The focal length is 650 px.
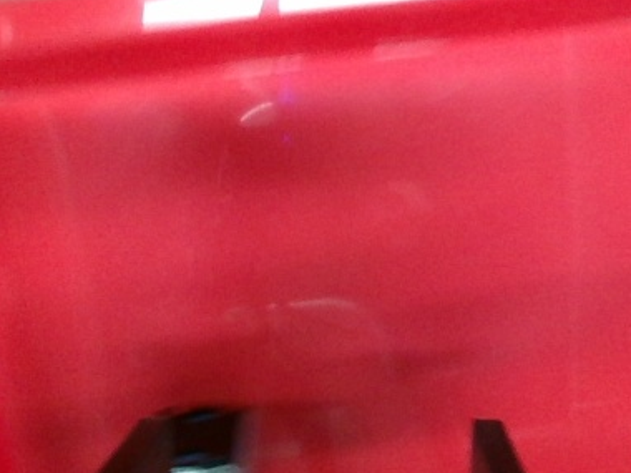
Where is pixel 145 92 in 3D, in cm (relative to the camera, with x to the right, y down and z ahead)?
(-5.0, -4.3, 19.1)

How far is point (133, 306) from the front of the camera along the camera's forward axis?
0.684 feet

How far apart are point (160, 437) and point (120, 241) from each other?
7.3 centimetres

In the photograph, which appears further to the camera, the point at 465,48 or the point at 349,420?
the point at 349,420

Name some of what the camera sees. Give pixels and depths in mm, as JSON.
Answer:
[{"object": "red tray", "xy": [405, 163], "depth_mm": 200}]

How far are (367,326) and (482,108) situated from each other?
3.13 inches

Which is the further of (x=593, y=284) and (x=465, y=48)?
(x=593, y=284)

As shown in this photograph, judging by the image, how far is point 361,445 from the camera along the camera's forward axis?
0.736ft

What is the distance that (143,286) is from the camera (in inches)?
8.15

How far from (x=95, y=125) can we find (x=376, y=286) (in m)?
0.099

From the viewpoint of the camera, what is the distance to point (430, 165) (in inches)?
7.90

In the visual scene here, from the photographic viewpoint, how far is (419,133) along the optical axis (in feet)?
0.649

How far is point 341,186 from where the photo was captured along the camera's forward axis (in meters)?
0.201

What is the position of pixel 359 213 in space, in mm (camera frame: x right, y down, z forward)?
(14, -8, 204)

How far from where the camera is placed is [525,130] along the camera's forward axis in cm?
19.9

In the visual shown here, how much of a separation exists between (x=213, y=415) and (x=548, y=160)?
5.31 inches

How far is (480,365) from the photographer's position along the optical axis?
219 millimetres
